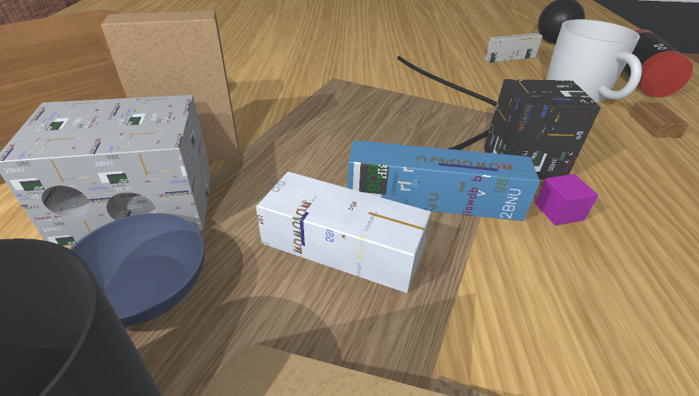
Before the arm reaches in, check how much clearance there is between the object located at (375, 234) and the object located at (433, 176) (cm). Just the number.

2.5

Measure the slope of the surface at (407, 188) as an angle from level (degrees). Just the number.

90

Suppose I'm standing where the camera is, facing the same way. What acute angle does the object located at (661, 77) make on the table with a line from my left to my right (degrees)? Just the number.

82

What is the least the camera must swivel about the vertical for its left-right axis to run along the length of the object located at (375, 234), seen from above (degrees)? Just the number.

22

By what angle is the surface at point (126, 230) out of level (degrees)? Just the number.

69

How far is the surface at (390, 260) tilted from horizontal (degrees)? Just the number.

90

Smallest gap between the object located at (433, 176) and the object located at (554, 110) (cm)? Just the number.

2.2

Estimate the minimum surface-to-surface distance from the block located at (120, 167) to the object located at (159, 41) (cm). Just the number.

1.4

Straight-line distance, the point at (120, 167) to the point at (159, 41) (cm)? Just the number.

10.7

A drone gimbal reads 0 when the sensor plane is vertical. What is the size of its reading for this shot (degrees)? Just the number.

40

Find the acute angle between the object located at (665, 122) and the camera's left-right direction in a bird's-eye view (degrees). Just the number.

90

